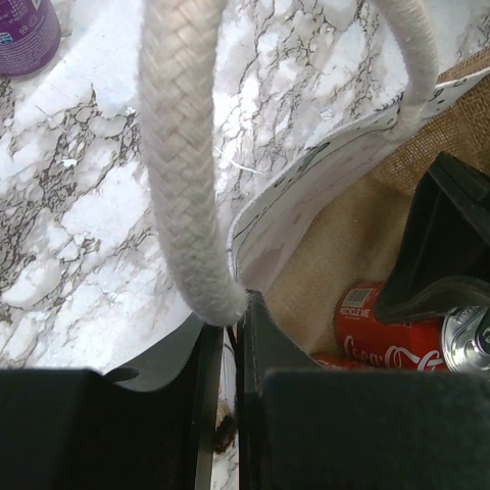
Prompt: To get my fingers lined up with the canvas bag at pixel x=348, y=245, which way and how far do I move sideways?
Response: 0.081 meters to the right

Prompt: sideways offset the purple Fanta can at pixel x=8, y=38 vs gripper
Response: 0.131 meters to the left

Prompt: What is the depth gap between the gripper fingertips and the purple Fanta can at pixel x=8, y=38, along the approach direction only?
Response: 0.159 meters

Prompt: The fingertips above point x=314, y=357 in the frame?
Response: yes

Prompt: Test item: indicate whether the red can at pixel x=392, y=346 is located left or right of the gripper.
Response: right

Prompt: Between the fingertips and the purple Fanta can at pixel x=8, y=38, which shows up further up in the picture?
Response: the purple Fanta can at pixel x=8, y=38

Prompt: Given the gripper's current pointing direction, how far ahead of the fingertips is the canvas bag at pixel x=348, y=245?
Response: 0.115 meters

